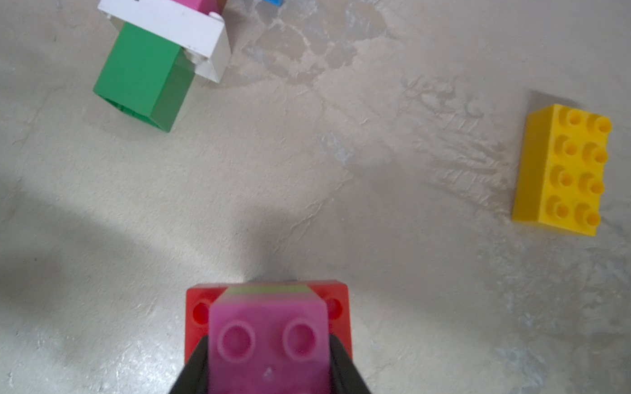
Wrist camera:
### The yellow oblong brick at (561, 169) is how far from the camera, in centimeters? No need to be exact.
about 19 centimeters

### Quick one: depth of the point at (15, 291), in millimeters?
about 155 millimeters

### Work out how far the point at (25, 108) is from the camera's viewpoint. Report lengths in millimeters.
about 160 millimeters

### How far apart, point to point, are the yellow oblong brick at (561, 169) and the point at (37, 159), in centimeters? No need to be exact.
about 30 centimeters

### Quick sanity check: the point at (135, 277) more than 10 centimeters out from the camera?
yes

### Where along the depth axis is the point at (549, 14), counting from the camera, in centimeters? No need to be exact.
about 22 centimeters

